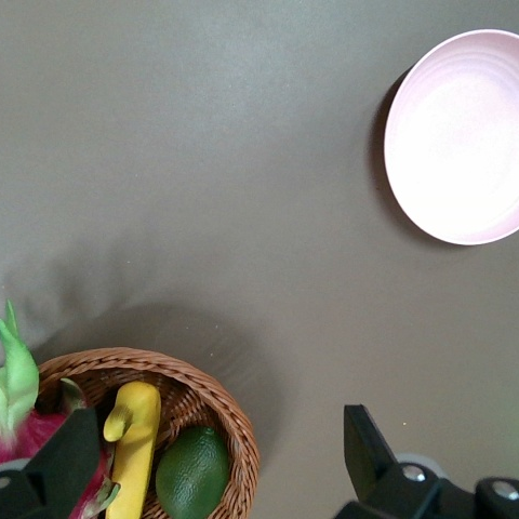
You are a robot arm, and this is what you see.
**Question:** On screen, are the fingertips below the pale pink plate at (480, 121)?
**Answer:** Yes.

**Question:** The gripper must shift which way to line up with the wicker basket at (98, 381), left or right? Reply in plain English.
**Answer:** The wicker basket at (98, 381) is positioned to the gripper's left.

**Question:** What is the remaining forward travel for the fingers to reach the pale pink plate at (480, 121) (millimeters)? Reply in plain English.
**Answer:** In the gripper's forward direction, the gap from the tips to the pale pink plate at (480, 121) measures 267 mm.

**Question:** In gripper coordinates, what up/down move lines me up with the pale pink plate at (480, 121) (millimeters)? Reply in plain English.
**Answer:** For the arm to point straight at the pale pink plate at (480, 121), its up/down shift in the tool frame is 169 mm up.

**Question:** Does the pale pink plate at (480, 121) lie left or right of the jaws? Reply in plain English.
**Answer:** In this image, the pale pink plate at (480, 121) sits on the gripper's right.

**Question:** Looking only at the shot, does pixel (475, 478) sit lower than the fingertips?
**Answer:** Yes.

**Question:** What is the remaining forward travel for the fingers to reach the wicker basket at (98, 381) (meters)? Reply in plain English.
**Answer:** Along the tool axis, the wicker basket at (98, 381) sits beyond the tool tip by 0.223 m.

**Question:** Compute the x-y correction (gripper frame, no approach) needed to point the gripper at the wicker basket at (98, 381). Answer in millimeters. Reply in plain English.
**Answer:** In the gripper frame, pointing the fingers straight at the wicker basket at (98, 381) calls for a shift of 129 mm left and 79 mm down.

